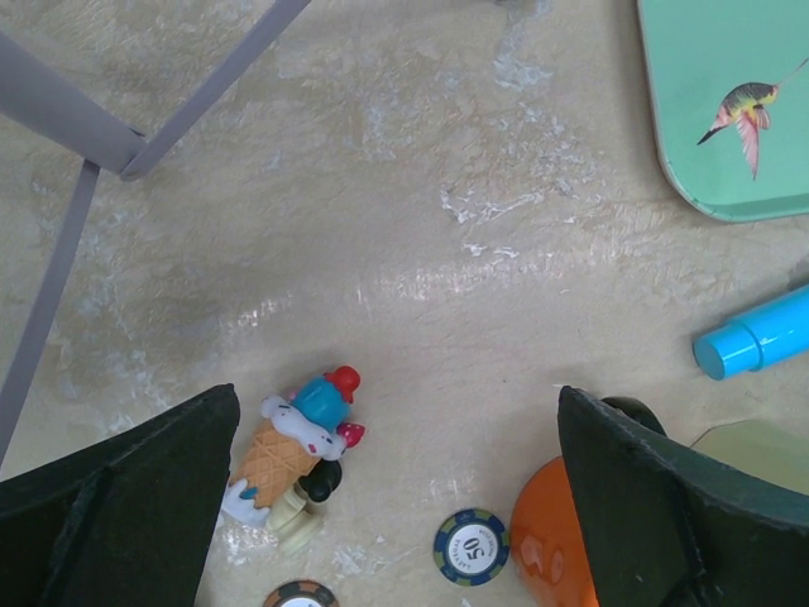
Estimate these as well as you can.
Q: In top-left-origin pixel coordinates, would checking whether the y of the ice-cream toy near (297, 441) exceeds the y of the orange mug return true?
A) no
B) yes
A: A)
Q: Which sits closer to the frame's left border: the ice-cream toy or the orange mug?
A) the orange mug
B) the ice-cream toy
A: B)
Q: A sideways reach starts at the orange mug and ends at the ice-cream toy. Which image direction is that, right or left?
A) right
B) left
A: B)
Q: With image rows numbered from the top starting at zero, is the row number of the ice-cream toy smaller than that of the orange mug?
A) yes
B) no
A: A)
